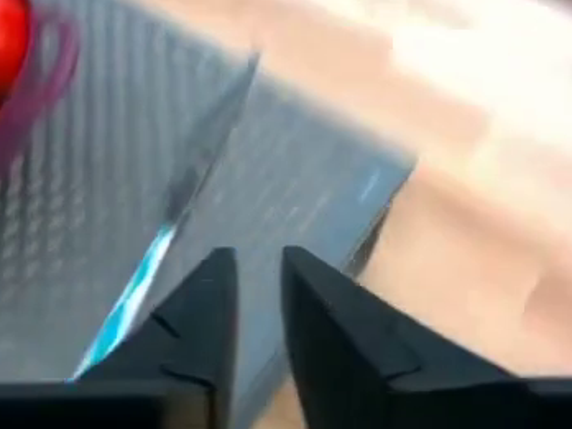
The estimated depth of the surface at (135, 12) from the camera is 0.289 m.
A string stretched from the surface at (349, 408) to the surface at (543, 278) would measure 0.338 m.
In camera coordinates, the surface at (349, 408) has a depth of 0.072 m.
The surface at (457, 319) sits 0.363 m from the camera.
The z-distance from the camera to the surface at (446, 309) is 0.366 m.
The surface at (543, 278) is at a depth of 0.372 m.
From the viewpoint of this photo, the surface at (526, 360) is 0.353 m away.
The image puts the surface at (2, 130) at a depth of 0.197 m.
